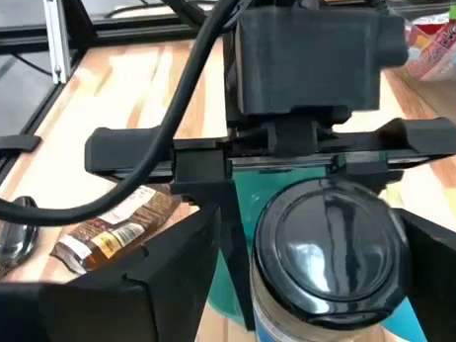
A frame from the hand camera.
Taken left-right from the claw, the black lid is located 5 millimeters right.
